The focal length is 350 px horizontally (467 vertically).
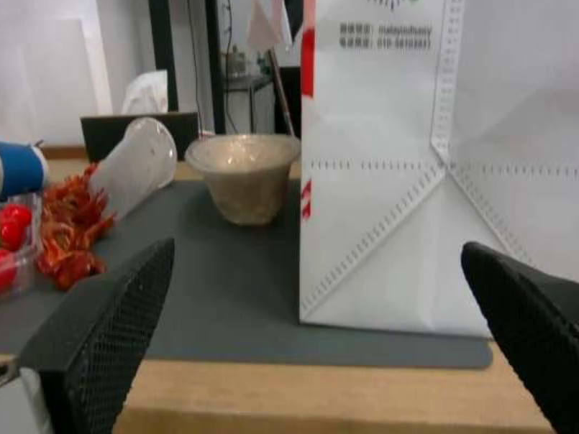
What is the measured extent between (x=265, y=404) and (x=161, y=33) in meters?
0.91

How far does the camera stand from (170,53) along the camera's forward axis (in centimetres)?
95.2

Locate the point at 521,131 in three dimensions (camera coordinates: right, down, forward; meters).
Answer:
(0.145, -0.040, 0.220)

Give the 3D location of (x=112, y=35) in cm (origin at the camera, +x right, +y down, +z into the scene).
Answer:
(-43.3, -33.2, 85.4)

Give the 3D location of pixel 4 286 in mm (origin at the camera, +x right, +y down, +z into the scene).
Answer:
(-265, 49, 317)

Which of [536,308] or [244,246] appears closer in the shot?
[536,308]

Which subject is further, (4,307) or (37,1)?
(37,1)

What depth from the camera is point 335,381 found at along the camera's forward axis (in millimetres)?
229

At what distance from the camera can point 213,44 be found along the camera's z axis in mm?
1434

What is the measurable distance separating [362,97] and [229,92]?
5.670 ft

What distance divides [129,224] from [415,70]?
38.7 centimetres

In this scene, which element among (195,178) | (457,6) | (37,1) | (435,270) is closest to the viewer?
(457,6)

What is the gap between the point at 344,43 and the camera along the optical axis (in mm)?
222

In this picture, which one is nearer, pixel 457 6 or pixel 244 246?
pixel 457 6

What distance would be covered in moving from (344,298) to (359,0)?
0.15m

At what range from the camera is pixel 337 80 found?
22.7cm

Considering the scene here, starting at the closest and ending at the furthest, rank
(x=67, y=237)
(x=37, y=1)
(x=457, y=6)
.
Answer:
(x=457, y=6)
(x=67, y=237)
(x=37, y=1)

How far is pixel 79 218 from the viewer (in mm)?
432

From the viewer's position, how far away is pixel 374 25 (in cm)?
21.9

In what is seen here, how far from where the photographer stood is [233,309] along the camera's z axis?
30.0cm

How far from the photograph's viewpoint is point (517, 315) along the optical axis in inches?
3.68

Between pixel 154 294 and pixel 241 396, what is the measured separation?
0.14 m

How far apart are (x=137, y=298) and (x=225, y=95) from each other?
6.068 feet
